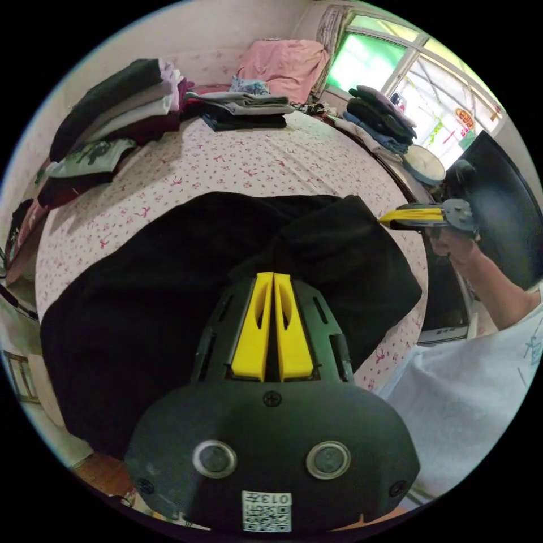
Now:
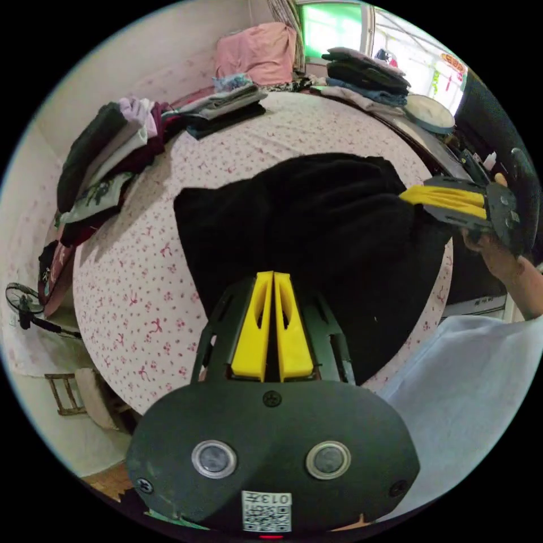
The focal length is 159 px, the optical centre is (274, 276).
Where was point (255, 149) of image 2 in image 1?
[276, 160]
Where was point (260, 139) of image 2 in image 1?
[281, 152]
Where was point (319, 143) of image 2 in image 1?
[333, 172]
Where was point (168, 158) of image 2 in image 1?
[179, 139]
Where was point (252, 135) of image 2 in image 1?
[273, 145]
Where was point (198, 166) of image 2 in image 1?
[214, 157]
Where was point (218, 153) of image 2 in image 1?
[238, 152]
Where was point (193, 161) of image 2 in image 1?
[208, 151]
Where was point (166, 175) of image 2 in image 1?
[174, 156]
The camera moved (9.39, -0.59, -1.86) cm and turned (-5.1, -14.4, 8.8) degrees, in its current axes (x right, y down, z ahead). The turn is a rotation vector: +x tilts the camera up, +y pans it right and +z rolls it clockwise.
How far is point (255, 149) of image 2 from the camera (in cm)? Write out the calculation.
In image 1: (276, 160)
Lens distortion: too large to triangulate
Depth by eye ~ 35.4 cm
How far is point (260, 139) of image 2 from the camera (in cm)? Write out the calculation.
In image 1: (281, 152)
Lens distortion: too large to triangulate
Depth by eye ~ 36.8 cm
